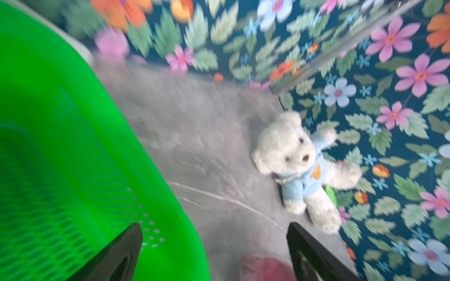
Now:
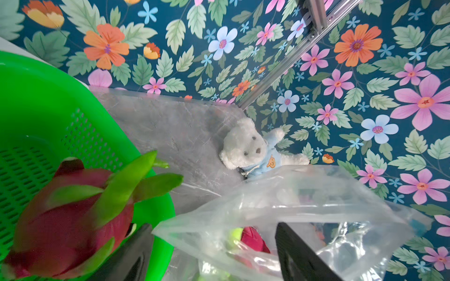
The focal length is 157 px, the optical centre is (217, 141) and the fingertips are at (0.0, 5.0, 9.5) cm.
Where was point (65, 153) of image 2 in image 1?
[52, 151]
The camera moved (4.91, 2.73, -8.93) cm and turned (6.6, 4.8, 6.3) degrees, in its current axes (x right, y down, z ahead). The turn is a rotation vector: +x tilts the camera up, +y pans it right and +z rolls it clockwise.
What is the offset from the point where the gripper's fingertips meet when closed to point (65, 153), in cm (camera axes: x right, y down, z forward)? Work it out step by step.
Match in image 1: (52, 151)
Lens distortion: small
Corrected for the turn = (52, 151) rotated by (-6.6, -4.8, -6.3) degrees = (21, 193)
Disparity in x = 21 - 65 = -44 px
Pixels from centre = 21 - 217 = -196 px
Depth = (focal length · move right - pixels from centre · move ahead) / disparity = (157 · 4.91 - (-196) · (-8.93)) / (-44) = (770.87 - 1750.28) / (-44) = -979.41 / (-44) = 22.3 cm
Right of the camera ≈ -21.6 cm
Down from the camera ≈ 1.5 cm
From the fingertips = (right, down, depth) - fingertips = (-21.6, 1.5, 22.3) - (0.0, 5.0, 9.5) = (-21.6, -3.5, 12.8) cm
Would the fingertips close on that exact spot? no
